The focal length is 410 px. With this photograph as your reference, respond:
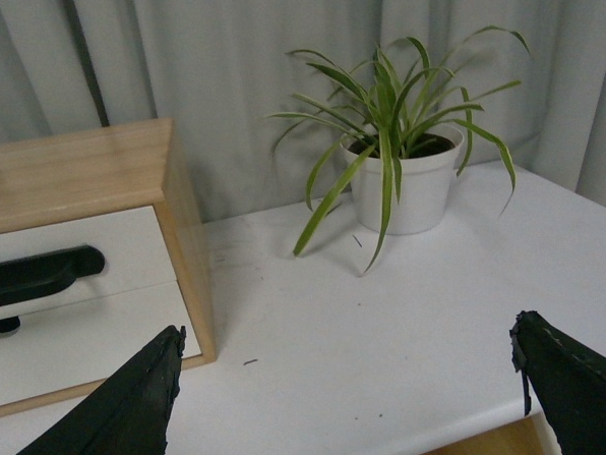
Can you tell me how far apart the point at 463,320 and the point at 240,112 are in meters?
0.413

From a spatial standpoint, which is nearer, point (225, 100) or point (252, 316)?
point (252, 316)

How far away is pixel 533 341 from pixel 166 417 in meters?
0.085

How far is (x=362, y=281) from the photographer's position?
0.535 metres

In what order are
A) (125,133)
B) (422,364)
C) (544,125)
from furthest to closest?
(544,125) → (125,133) → (422,364)

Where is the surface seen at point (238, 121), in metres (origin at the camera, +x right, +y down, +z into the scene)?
(-0.096, -0.158, 0.606)

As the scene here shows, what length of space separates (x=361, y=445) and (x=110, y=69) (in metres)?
0.519

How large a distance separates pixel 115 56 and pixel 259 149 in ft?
0.763

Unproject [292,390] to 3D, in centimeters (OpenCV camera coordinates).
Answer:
(-1.1, 16.4, 40.3)

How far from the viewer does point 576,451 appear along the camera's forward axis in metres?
0.081

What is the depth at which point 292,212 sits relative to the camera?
0.702 metres

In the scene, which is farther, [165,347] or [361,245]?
[361,245]

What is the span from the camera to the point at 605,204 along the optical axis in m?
0.755

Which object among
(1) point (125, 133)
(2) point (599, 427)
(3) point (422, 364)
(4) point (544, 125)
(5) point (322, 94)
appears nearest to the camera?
(2) point (599, 427)

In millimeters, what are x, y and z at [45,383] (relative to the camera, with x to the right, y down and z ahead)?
(-266, 161, 407)

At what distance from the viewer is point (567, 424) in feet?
0.271

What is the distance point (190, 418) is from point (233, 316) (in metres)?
0.139

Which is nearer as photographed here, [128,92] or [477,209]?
[128,92]

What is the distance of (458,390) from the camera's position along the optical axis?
1.259ft

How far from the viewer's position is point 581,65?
2.087ft

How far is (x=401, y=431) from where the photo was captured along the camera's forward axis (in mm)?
355

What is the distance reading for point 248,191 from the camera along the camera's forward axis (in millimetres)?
673

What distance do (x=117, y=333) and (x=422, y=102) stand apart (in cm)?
49.0
